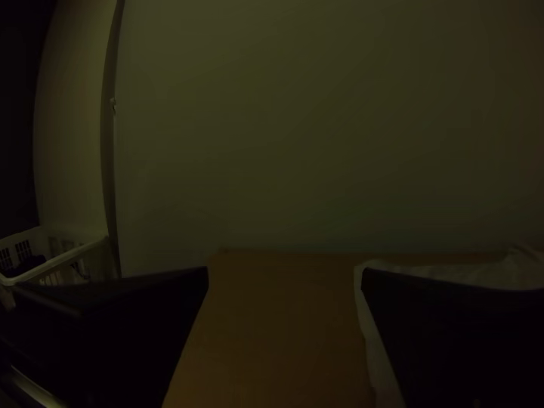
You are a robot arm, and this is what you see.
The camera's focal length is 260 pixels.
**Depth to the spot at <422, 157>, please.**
19.7 inches

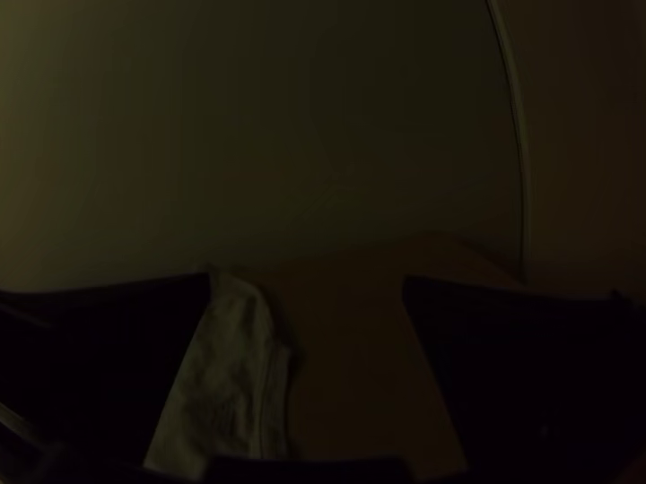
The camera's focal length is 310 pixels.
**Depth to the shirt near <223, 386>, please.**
10.7 inches

